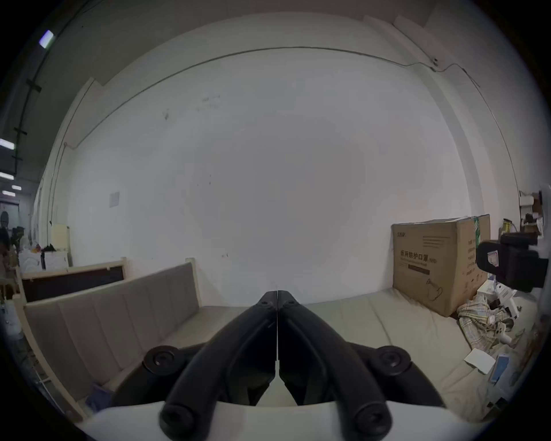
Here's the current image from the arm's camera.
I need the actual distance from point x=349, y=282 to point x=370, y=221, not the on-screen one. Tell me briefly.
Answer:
About 0.458 m apart.
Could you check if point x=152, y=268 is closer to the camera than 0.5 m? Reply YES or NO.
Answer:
NO
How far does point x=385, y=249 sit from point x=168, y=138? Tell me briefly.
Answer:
~2.100 m
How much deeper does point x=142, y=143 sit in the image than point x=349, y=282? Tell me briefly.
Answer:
About 0.203 m further away.
